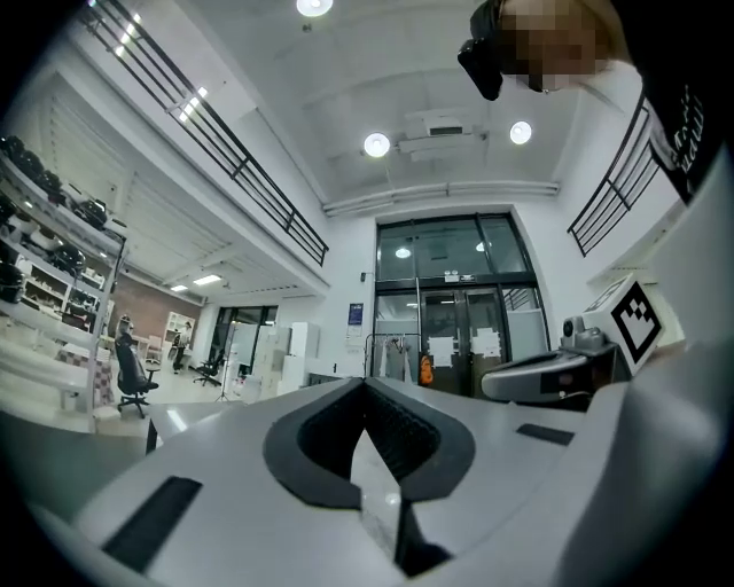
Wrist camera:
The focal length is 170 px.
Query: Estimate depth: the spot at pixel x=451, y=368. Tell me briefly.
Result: Close to 2.8 m.
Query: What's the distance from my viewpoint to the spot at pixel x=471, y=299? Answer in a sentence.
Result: The depth is 3.1 m.
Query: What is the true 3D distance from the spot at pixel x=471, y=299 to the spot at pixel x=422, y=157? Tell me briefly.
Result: Around 3.3 m, point to point.
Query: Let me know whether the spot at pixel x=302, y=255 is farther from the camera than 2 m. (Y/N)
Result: Y.
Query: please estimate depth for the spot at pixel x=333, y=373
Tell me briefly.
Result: Roughly 3.0 m from the viewpoint.
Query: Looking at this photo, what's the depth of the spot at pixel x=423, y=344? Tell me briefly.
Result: 3.1 m.
